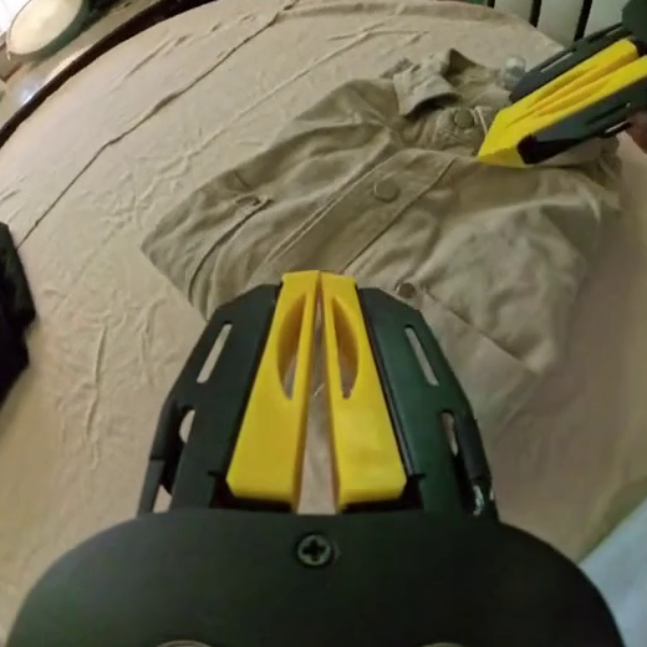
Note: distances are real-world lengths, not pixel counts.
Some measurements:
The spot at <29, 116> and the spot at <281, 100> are 85.2 cm apart.
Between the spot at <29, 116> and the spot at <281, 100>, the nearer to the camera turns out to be the spot at <281, 100>.
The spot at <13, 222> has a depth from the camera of 48.0 cm.
